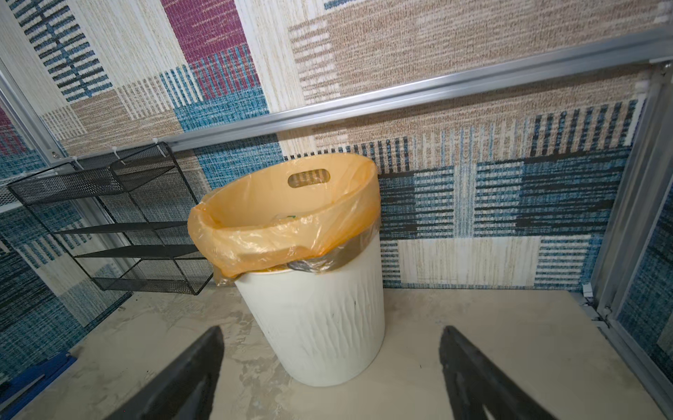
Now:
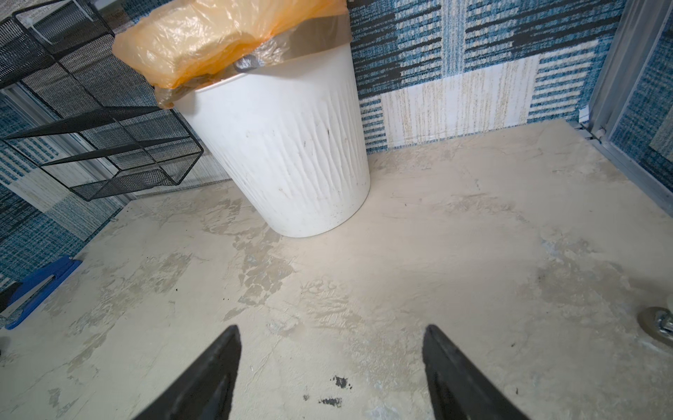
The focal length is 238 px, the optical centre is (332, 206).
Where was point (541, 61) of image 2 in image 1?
[542, 241]
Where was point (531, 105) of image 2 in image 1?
[537, 272]
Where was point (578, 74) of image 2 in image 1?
[576, 256]
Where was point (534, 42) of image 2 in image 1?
[535, 226]
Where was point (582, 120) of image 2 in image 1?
[586, 295]
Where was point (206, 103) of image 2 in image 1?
[256, 281]
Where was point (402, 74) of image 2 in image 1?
[418, 228]
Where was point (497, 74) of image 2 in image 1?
[503, 243]
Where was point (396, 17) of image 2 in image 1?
[416, 190]
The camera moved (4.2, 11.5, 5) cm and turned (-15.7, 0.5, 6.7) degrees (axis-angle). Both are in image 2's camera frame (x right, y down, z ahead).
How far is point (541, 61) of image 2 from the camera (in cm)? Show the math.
Same point in image 1: (542, 241)
Lens distortion: small, but non-square pixels can throw off triangulation
Depth by eye ~ 38.2 cm
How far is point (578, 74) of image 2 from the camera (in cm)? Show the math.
Same point in image 1: (576, 256)
Lens distortion: small, but non-square pixels can throw off triangulation
Depth by eye ~ 38.3 cm
